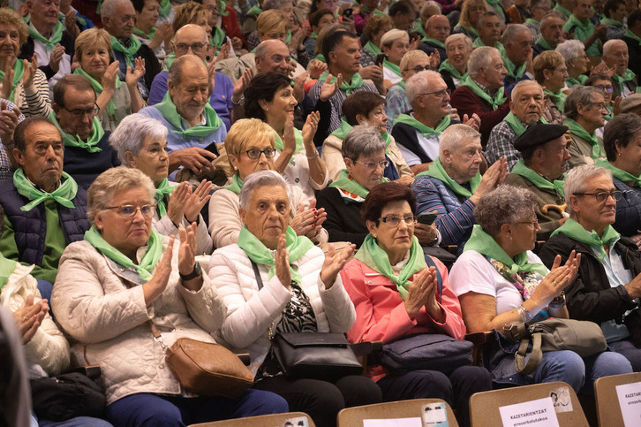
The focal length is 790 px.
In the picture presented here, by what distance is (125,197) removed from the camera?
9.32ft

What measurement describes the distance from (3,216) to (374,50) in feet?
15.4

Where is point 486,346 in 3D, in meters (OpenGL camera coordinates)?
(0.71, -0.57, -3.38)

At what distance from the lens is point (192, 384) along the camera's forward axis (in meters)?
2.52

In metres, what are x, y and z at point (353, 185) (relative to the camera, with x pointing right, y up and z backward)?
(0.18, 0.15, -4.25)

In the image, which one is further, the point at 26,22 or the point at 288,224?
the point at 26,22

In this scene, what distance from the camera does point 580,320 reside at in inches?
144

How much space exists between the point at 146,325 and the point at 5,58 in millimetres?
2619

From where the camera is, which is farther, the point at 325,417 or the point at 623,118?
the point at 623,118

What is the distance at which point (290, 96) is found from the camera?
4613 mm

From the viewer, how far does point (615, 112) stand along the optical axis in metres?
6.58

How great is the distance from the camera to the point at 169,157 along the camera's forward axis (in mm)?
4027

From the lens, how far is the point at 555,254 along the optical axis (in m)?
3.88

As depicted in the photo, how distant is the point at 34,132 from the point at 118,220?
31.9 inches

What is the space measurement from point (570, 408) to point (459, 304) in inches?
28.1

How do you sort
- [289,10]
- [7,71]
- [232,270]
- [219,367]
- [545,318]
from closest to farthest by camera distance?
[219,367], [232,270], [545,318], [7,71], [289,10]

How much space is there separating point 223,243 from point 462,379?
1219mm

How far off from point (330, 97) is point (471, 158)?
4.35 ft

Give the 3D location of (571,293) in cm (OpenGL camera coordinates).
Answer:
(118, -38, -370)

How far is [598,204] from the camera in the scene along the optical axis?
157 inches

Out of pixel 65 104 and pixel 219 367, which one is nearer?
pixel 219 367

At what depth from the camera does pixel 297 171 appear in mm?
4449

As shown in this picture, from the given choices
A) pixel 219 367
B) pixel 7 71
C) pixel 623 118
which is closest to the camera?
pixel 219 367
